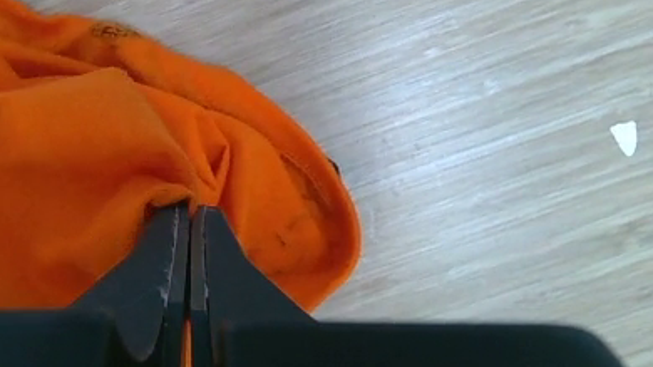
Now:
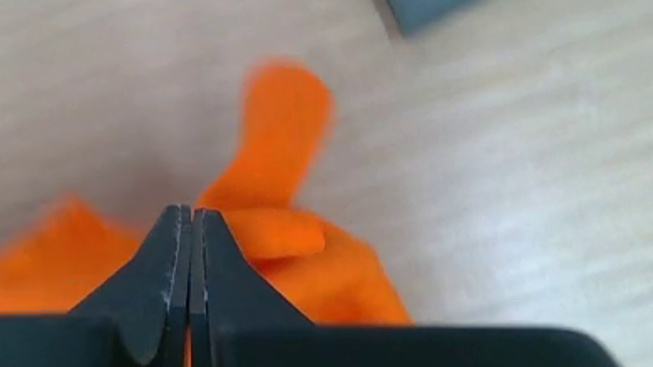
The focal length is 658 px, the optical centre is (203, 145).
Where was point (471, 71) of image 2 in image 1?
out of view
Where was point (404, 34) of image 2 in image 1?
out of view
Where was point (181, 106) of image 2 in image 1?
out of view
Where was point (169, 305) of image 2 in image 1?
on the gripper
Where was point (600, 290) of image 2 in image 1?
out of view
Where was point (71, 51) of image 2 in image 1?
out of view
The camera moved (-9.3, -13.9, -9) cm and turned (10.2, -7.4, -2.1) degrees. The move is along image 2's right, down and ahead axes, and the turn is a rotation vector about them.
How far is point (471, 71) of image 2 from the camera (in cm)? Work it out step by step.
Match in image 1: out of view, so can't triangulate
Depth ~ 35.9 cm
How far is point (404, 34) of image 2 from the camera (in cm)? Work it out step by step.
Match in image 1: out of view, so can't triangulate
Depth ~ 36.5 cm
